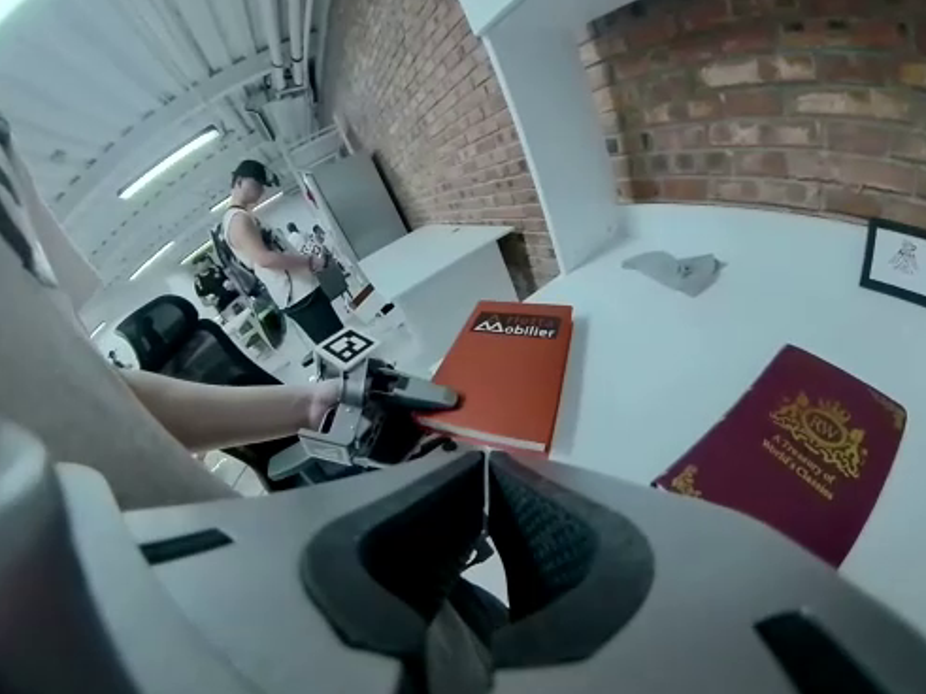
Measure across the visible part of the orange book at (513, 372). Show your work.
True span ≈ 16.9 cm
Edge pixels: (444, 359), (562, 382)
Span in the image = √((562 − 444)² + (382 − 359)²) = 120 px
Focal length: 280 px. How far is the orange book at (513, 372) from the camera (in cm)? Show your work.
Distance = focal length × true span / span in the image = 280 × 16.9 / 120 = 39.4 cm
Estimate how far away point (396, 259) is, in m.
1.505
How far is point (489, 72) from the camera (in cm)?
79.5
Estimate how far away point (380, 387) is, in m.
0.325
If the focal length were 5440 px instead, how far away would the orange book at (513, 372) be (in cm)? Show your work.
Distance = focal length × true span / span in the image = 5440 × 16.9 / 120 = 766.1 cm
